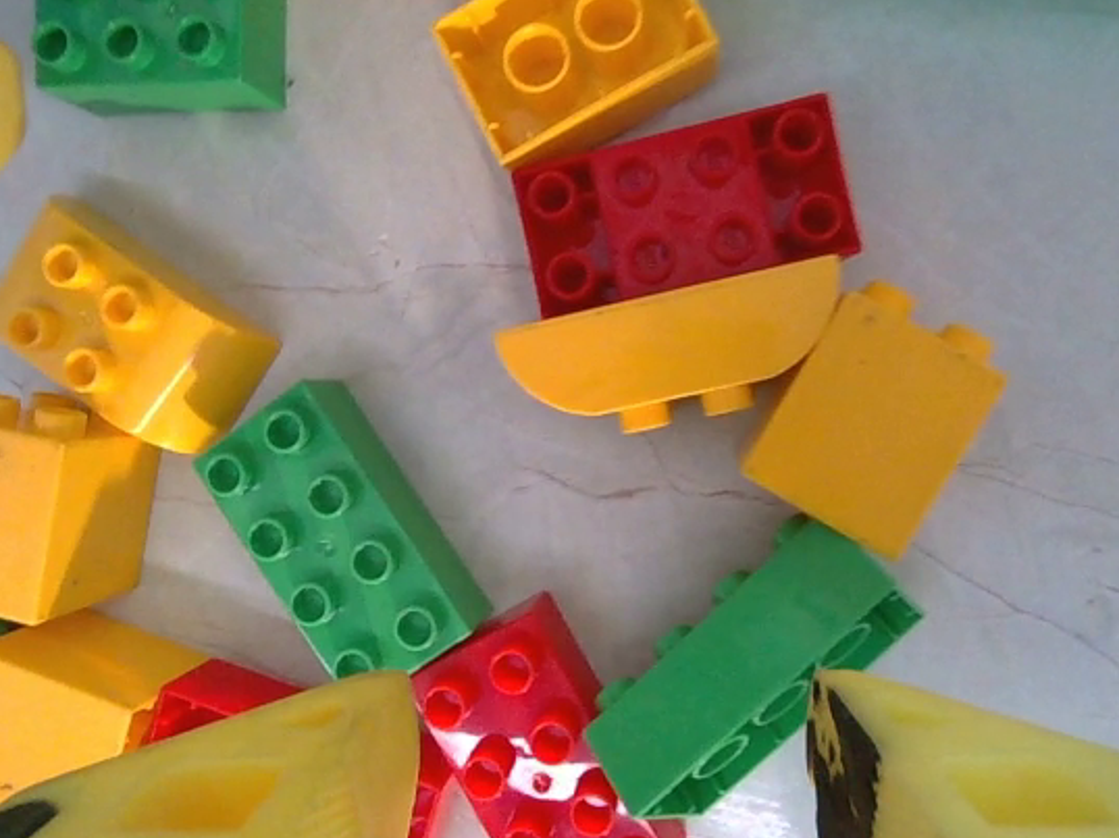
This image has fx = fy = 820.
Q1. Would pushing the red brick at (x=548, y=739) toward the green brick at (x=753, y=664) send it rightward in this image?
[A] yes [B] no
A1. A

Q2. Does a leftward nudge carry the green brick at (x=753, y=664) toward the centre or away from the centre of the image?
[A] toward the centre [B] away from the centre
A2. A

